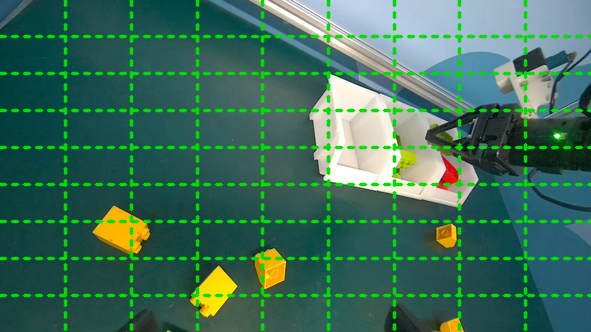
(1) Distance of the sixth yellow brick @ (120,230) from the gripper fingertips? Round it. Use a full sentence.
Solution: The sixth yellow brick @ (120,230) is located 20 cm from the end effector's fingertips.
